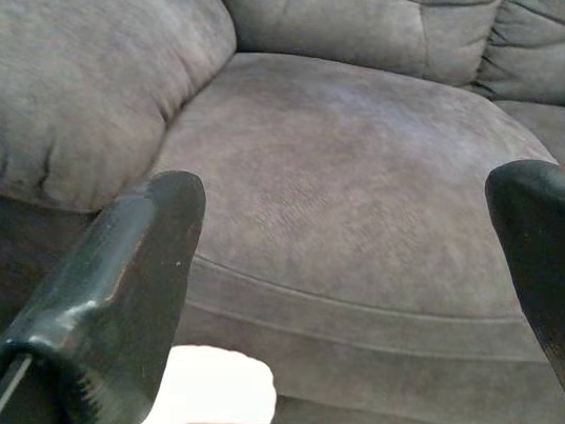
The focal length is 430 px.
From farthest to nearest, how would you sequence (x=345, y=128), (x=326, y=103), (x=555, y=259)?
(x=326, y=103) → (x=345, y=128) → (x=555, y=259)

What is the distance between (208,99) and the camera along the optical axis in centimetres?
50.4

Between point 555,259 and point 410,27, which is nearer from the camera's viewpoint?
point 555,259

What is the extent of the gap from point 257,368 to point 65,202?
0.22m

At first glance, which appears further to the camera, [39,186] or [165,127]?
[165,127]

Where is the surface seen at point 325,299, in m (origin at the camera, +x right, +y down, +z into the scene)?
(0.038, 0.075, 0.369)

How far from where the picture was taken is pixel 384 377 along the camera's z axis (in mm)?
407

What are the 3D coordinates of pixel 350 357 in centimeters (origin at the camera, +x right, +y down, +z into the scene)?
(6.4, 13.4, 39.4)

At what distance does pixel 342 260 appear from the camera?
37.0cm

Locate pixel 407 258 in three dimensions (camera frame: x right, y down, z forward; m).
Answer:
(0.112, 0.040, 0.377)

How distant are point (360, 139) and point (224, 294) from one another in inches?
8.62

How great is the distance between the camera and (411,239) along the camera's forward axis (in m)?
0.38

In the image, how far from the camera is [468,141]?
19.52 inches

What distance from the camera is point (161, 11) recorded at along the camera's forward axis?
1.574 ft

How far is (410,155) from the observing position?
0.45 meters

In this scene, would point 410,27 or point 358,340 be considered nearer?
point 358,340

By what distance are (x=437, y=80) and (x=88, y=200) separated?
2.156ft

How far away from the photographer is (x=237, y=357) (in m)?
0.38

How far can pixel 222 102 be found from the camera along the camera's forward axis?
49.5cm

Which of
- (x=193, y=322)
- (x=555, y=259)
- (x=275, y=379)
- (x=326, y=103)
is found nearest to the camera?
(x=555, y=259)

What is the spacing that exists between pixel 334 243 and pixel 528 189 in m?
0.29

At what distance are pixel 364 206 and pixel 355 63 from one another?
0.43 m

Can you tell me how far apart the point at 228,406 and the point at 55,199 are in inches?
8.78
